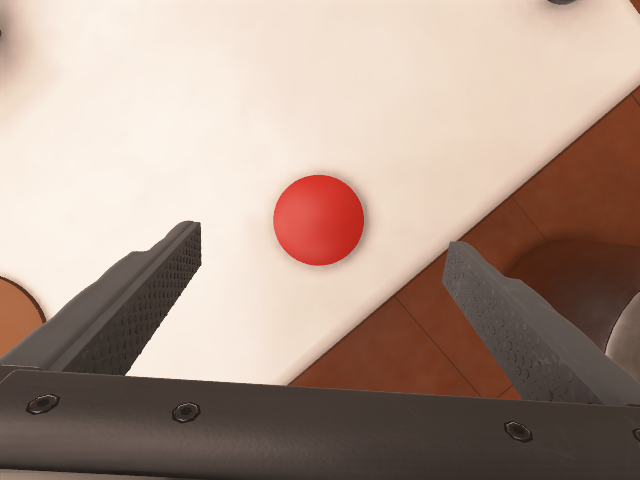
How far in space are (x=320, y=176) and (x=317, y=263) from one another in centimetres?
6.7

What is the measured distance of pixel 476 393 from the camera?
48.17 inches

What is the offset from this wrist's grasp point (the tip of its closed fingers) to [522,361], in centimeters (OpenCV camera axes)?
(6.5, 3.4, -7.7)

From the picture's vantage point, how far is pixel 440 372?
121.4 centimetres

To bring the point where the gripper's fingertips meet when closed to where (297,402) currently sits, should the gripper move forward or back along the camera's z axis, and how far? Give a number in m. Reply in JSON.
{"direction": "back", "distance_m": 0.136}

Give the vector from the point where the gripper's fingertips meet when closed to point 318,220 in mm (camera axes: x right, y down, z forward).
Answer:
(-4, -21, 89)

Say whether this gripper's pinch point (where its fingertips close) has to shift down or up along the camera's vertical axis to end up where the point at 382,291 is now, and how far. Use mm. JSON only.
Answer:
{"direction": "down", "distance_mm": 35}

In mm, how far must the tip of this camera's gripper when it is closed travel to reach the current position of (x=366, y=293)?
121

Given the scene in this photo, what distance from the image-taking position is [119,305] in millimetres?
120

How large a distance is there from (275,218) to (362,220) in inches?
2.63

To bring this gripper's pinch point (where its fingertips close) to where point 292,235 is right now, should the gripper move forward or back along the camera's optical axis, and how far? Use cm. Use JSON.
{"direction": "forward", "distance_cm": 9.2}

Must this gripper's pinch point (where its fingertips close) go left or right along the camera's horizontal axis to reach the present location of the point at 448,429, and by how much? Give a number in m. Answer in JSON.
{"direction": "right", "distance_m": 0.020}

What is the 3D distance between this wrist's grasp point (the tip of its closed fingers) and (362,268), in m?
0.114

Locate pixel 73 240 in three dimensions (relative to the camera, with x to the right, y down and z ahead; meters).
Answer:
(-0.191, 0.000, 0.306)

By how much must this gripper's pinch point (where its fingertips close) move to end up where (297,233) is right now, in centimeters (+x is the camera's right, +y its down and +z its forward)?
(-2.0, -1.2, 9.1)

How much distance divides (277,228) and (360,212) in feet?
0.213

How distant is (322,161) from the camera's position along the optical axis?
1.010 feet

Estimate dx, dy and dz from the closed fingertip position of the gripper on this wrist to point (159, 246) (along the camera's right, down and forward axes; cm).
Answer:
(-6.9, -0.4, -4.4)

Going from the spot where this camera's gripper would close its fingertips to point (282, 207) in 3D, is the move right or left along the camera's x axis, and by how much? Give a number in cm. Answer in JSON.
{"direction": "left", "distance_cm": 3.1}

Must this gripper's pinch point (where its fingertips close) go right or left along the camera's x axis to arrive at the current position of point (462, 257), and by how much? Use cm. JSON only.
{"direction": "right", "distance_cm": 6.5}
